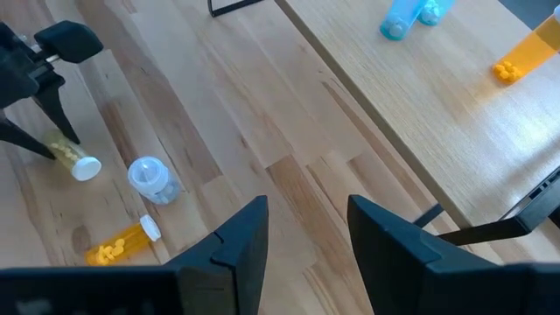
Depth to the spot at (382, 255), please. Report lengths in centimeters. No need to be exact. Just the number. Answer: 8
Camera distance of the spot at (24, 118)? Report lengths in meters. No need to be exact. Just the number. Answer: 0.32
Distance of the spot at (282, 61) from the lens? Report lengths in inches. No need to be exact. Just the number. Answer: 16
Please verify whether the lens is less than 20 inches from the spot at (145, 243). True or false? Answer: True.
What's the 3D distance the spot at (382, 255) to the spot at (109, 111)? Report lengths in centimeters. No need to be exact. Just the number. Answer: 36
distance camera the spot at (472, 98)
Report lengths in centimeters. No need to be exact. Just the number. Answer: 23
